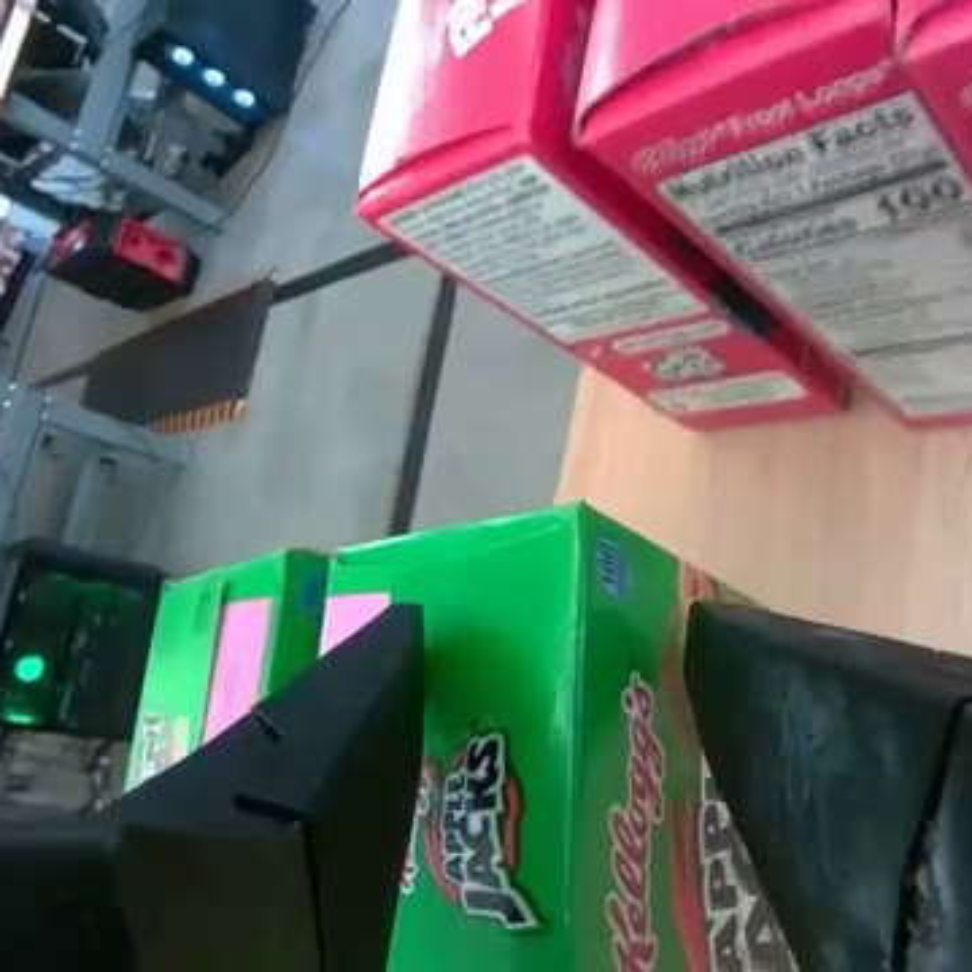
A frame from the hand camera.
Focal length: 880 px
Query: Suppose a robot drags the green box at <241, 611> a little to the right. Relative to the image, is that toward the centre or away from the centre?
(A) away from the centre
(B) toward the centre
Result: B
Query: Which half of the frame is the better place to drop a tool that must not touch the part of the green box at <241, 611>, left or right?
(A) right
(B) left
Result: A
